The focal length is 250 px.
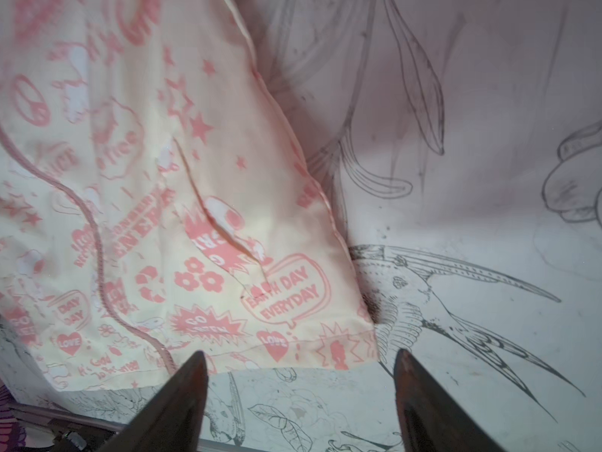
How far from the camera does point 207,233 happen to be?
5.85 inches

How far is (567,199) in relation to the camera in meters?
0.110

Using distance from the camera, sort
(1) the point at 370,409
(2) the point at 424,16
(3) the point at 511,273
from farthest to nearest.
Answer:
(1) the point at 370,409 > (3) the point at 511,273 > (2) the point at 424,16

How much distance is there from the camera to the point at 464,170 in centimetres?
12.0

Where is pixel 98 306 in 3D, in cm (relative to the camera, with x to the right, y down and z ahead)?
(-19.5, 7.2, 24.5)

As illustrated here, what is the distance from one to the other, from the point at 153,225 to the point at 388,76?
6.31 inches

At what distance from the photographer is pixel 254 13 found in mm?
127

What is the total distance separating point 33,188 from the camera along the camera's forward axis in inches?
8.42

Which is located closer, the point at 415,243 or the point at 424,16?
the point at 424,16

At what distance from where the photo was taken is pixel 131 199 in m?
0.167

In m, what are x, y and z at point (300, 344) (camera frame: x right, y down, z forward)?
(-0.001, 0.076, 0.177)

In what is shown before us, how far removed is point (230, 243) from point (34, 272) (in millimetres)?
254

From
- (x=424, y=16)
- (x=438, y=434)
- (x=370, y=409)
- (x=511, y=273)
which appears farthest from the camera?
(x=370, y=409)

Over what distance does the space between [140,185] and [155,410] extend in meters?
0.130

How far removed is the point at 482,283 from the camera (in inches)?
5.28

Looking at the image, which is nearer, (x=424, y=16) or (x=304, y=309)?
(x=424, y=16)

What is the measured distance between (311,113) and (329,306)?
0.101m

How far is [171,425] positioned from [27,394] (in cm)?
71.2

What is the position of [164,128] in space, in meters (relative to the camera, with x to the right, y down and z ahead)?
(-0.072, -0.048, 0.134)

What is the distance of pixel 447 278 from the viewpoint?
0.458 feet

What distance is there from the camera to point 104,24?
13.0 centimetres

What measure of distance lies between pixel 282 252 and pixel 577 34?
0.145 meters
